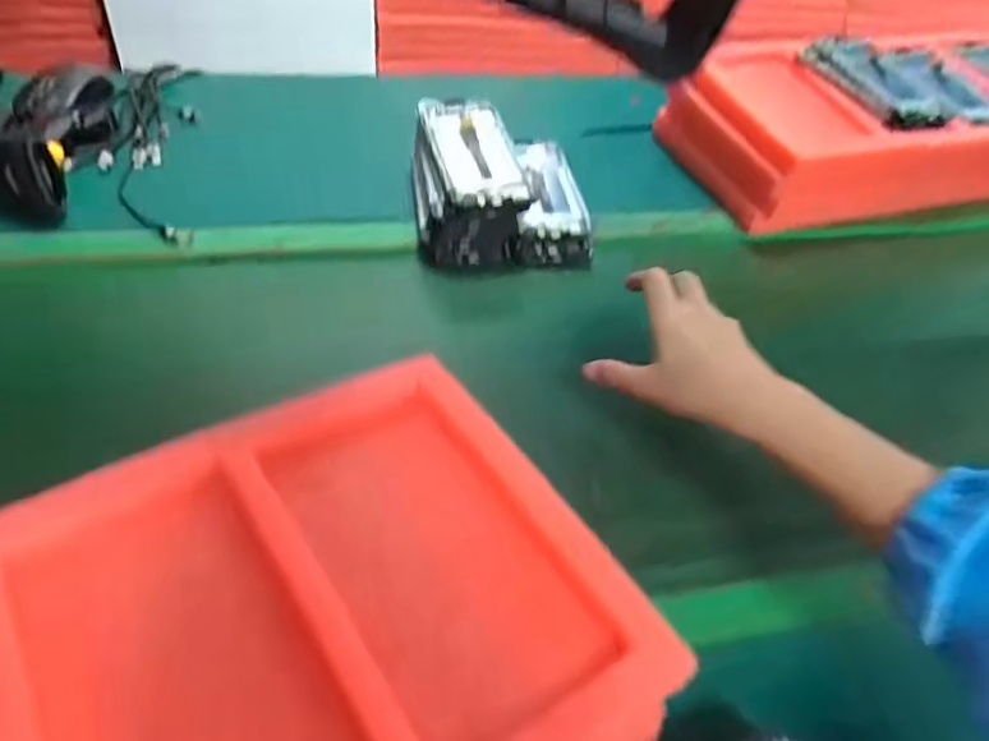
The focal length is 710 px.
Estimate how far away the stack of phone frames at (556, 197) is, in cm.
69.0
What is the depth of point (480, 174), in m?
0.615
